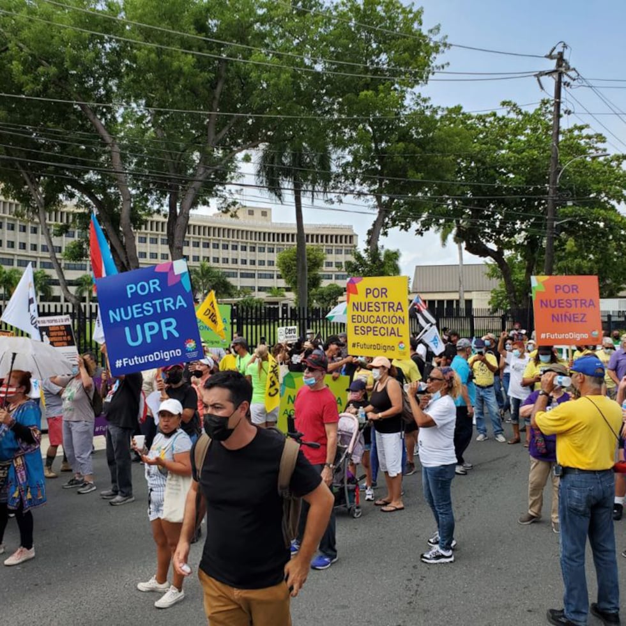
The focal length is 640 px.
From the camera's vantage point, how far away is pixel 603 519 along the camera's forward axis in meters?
4.21

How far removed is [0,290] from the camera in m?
76.9

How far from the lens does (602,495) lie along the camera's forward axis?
4195 mm

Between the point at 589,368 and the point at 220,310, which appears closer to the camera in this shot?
the point at 589,368

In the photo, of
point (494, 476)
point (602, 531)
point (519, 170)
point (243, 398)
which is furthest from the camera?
point (519, 170)

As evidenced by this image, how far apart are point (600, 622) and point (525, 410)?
1724 mm

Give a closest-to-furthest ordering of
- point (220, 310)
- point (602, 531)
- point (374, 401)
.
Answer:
point (602, 531) < point (374, 401) < point (220, 310)

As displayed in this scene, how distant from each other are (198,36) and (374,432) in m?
16.7

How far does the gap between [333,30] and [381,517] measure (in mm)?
21860

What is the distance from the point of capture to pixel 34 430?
5.59 metres

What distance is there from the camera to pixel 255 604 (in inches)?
112

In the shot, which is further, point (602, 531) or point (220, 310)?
point (220, 310)

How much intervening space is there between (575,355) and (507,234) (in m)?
23.5

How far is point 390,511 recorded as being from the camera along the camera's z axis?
692 centimetres

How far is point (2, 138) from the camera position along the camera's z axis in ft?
72.9

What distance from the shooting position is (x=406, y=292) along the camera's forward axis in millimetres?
8328

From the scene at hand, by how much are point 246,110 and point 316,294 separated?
51.3 meters

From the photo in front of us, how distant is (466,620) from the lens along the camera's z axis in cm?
434

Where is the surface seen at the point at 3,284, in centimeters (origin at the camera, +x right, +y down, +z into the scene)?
(-3331, -306, 6856)

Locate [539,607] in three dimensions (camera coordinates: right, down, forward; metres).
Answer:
(1.61, 2.10, 4.54)

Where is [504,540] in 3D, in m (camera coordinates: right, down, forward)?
(1.79, 2.13, 5.95)

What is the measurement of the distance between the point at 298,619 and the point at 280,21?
2332cm

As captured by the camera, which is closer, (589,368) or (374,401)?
(589,368)
